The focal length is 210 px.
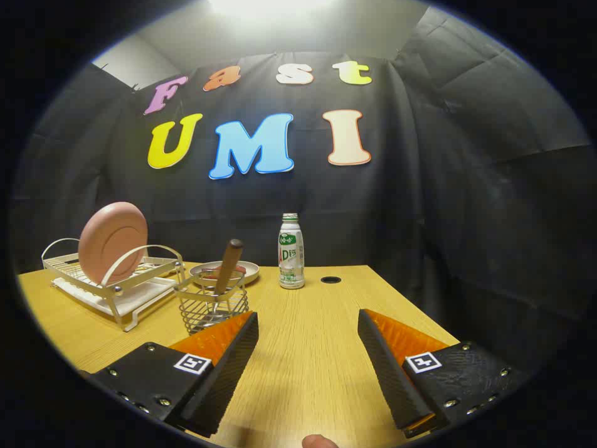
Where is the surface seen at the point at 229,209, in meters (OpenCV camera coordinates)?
(-0.262, -0.066, 0.754)

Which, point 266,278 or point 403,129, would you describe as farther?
point 403,129

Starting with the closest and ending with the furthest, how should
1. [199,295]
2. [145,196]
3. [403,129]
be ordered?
[199,295] < [403,129] < [145,196]

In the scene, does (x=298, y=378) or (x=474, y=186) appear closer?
(x=298, y=378)

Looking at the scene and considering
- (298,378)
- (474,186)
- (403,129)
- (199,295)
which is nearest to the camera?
(298,378)

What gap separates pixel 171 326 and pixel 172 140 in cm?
92.9

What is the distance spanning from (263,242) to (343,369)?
2.023 ft

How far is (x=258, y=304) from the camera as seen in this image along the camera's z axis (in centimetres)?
37.4

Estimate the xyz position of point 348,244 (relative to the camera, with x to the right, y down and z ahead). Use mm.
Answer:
(179, 84, 721)

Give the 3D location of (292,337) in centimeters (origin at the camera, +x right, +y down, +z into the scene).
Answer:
(-1.1, 17.7, 24.0)

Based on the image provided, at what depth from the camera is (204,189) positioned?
2.498ft

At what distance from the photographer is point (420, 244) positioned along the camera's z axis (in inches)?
27.70

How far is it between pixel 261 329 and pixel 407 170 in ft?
2.564

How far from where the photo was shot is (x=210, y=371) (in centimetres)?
6.1

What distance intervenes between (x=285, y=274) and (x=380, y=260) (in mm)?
415

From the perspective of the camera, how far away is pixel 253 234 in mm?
745

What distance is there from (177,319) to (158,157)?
2.890 ft

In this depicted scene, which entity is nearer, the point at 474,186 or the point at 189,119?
the point at 474,186

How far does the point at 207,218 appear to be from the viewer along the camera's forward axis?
2.484 ft

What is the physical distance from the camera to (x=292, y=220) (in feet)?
1.583

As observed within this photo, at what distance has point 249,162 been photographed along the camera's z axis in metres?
0.753

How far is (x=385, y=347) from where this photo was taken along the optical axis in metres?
0.080

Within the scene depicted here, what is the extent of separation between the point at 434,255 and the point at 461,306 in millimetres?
246
